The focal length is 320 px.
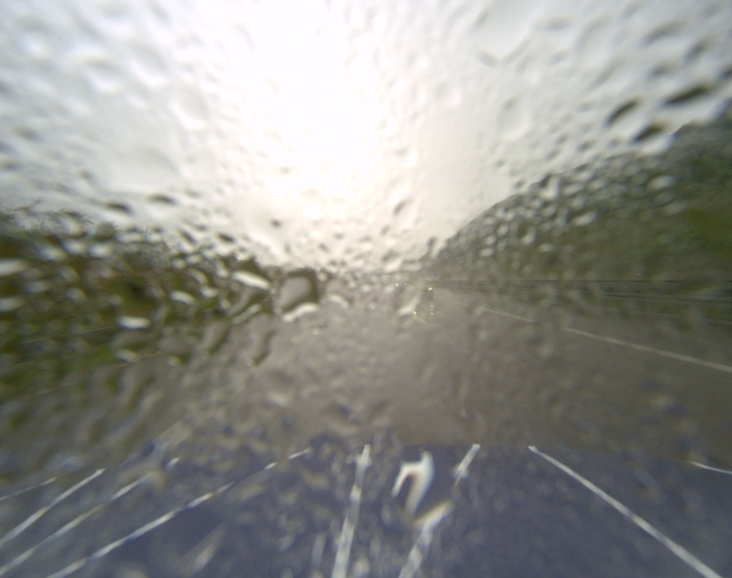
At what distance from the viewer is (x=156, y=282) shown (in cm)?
1742

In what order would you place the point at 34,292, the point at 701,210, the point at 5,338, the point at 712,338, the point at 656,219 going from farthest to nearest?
the point at 656,219 → the point at 701,210 → the point at 34,292 → the point at 712,338 → the point at 5,338

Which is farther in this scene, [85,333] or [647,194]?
[647,194]

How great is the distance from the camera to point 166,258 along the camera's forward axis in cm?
2182

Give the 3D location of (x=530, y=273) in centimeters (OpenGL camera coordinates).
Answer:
(3666, 340, -7093)

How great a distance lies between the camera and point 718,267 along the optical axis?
30531 millimetres

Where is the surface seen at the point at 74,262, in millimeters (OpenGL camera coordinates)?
(-13168, 1216, -14533)

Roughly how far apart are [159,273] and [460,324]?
684 inches

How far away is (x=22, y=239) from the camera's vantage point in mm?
12823

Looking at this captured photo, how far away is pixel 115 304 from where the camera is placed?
42.7ft

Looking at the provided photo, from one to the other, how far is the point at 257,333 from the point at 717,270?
4246cm

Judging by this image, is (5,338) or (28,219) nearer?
(5,338)

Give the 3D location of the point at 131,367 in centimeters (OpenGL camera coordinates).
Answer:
(-492, -165, -677)

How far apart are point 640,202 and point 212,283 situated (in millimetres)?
84234

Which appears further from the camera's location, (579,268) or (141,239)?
(579,268)

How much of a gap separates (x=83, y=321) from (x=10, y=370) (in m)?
7.28

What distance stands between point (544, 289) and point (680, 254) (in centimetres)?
3151

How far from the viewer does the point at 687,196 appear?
59100mm

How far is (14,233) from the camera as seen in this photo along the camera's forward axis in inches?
517

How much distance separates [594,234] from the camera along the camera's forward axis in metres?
71.6

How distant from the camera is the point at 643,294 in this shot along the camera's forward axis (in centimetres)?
1279

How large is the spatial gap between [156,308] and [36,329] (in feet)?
16.8

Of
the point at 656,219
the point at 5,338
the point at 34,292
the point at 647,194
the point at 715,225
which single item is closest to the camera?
the point at 5,338
